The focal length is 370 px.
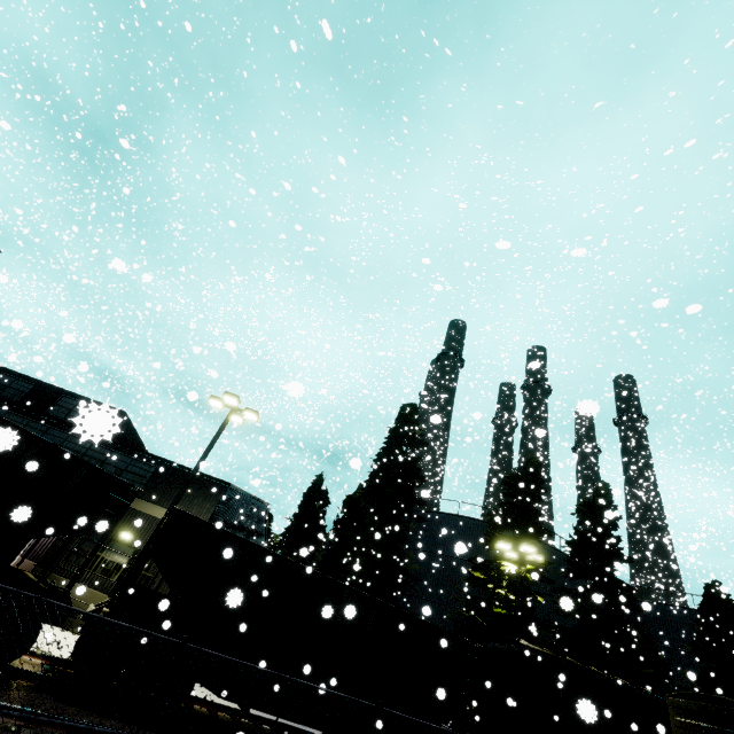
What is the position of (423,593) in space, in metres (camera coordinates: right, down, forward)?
(4.02, 16.04, 25.98)

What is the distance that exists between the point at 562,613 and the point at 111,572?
24444 millimetres

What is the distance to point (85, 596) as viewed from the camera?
53.1ft

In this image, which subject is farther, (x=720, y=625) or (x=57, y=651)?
(x=720, y=625)

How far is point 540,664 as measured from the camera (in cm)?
1385

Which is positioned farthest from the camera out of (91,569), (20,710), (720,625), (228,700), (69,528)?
(720,625)

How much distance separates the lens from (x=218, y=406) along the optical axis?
17.7m

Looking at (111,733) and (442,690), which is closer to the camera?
(111,733)

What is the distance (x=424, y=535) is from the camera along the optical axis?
28.8 meters

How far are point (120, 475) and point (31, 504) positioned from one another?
485 inches

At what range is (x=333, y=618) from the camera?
1169 centimetres

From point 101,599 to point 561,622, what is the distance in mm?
27600

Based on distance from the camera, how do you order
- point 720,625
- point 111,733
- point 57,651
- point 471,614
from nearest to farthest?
point 111,733 < point 57,651 < point 471,614 < point 720,625

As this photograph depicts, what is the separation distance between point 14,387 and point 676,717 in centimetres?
3785

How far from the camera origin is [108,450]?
20125mm

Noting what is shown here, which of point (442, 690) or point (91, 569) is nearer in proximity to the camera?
point (442, 690)

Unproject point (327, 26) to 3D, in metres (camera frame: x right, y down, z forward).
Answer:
(-0.36, -3.13, 3.38)

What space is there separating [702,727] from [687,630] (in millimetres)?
24151

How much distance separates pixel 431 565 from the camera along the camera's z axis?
26969 millimetres

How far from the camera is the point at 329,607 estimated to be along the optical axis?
453cm

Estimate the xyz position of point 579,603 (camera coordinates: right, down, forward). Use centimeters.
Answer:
(1274, 1418, 2197)

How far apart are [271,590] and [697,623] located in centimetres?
3243

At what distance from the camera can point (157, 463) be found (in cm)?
1992
